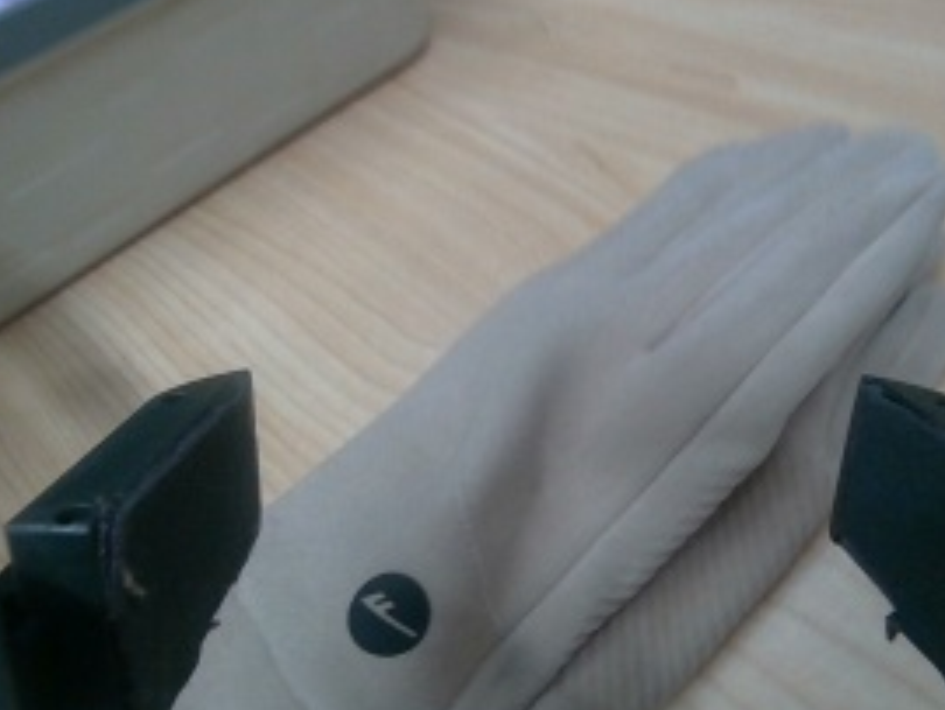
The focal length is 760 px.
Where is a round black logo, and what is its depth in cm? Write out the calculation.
Position in the image: (393, 606)
Endpoints: (359, 646), (419, 586)
Size in pixels = sqrt((419 - 359)**2 + (646 - 586)**2) = 85 px
Real size ~ 1.5 cm
Depth = focal length * real size / size in pixels = 760 * 1.5 / 85 = 13.4 cm
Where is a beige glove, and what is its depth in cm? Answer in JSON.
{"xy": [558, 456], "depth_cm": 16.1}
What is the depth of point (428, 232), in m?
0.255
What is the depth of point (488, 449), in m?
0.157
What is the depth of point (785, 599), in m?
0.155
